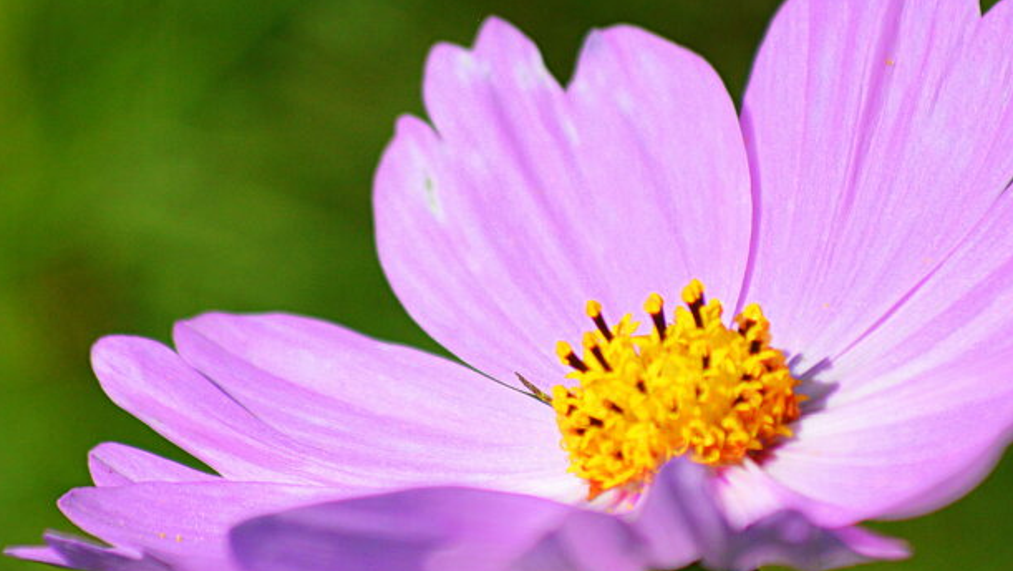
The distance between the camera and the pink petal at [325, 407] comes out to 15 cm.
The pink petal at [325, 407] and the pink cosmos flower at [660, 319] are 2 cm apart.
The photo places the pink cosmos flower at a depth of 16 cm.
